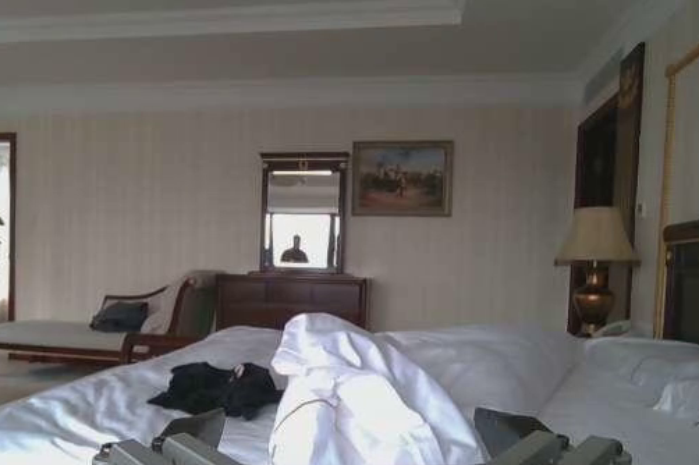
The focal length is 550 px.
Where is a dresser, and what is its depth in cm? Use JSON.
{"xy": [255, 300], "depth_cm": 419.6}
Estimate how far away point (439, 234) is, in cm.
442.8
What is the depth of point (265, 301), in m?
4.185
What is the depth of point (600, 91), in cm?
377.9
